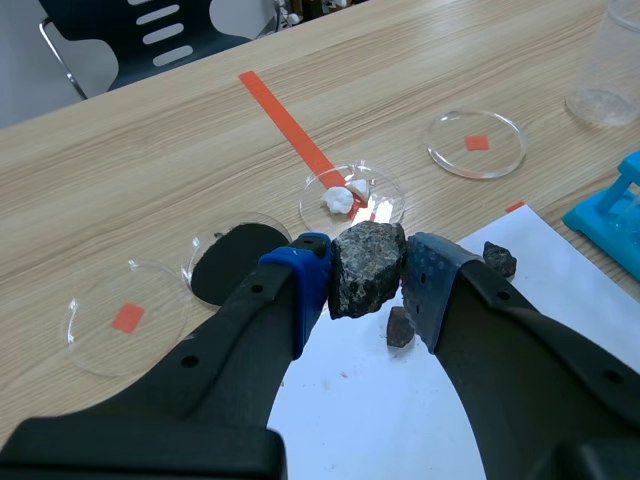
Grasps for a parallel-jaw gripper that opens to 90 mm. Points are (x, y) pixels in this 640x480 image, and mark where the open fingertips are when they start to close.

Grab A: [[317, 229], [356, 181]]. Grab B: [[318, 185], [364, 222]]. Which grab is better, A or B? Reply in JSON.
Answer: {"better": "B", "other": "blocked"}

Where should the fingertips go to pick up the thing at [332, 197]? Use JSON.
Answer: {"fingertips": [[310, 188], [367, 222]]}

